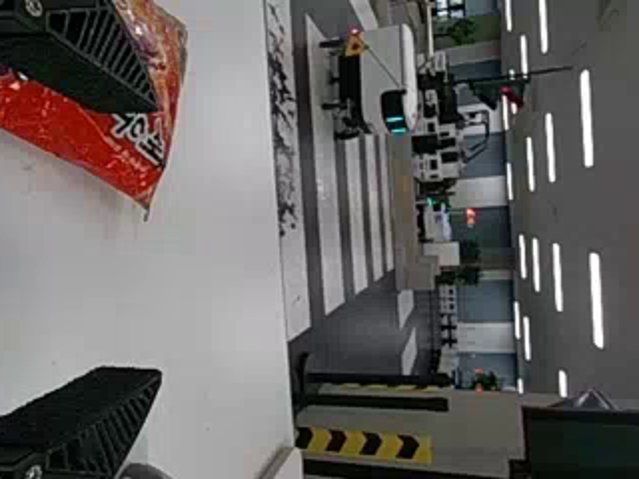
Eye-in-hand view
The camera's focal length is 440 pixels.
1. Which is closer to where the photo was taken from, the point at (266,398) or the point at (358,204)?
the point at (266,398)
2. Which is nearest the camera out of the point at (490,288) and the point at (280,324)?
the point at (280,324)
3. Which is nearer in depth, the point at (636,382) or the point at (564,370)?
the point at (636,382)
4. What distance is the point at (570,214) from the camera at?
683 centimetres
